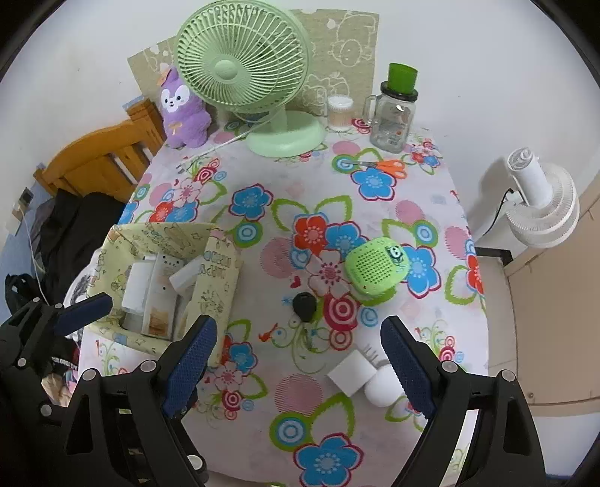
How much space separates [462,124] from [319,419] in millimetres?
727

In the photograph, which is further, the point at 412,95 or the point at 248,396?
the point at 412,95

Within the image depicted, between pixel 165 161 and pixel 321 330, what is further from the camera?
pixel 165 161

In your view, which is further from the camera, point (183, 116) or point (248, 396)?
point (183, 116)

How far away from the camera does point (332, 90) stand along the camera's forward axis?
0.433m

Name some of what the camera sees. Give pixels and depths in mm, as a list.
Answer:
- pale yellow patterned box [221, 277]: 261 mm
- green desk fan [244, 71]: 233 mm
- white block [353, 373]: 234 mm
- green speaker [377, 264]: 307 mm
- black key fob [305, 306]: 294 mm

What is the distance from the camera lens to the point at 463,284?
28.8cm

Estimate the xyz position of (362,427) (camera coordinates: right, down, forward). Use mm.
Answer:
(80, 211, 220)

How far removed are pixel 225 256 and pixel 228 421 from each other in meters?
0.217

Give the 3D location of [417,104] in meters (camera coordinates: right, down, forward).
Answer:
(0.296, -0.377, 0.423)

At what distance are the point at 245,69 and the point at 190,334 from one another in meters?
0.319

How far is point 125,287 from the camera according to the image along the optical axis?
29.2 centimetres

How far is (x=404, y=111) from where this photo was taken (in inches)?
12.91

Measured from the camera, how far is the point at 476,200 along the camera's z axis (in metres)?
0.671

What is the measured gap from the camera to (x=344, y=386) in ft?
0.747

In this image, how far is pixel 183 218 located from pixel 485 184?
3.027 ft

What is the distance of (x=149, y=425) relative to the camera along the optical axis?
0.137 feet

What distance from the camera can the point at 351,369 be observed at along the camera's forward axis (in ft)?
0.774
